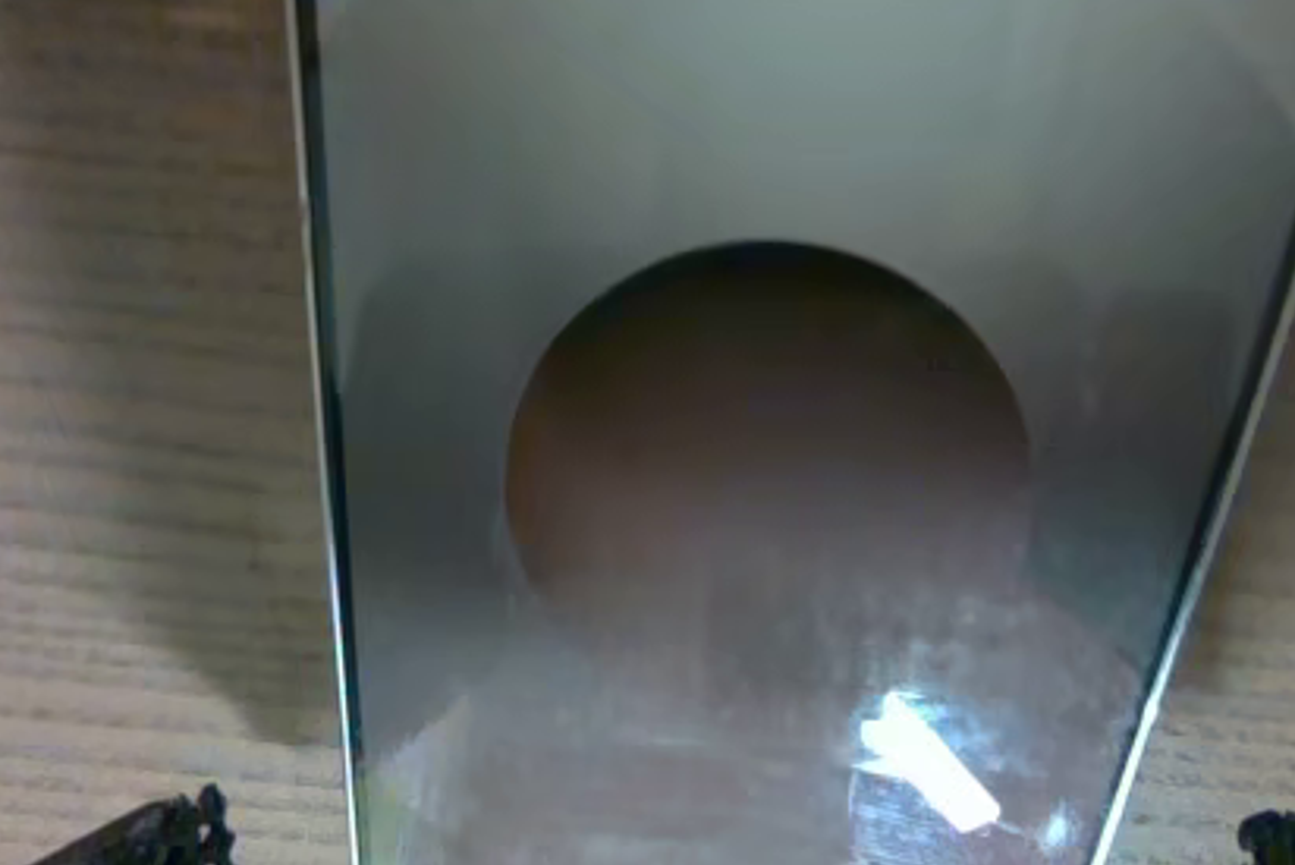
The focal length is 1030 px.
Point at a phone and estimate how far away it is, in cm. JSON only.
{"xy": [815, 224], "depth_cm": 8.5}
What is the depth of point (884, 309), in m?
0.088
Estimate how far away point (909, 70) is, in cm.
8.0
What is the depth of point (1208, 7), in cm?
7.8
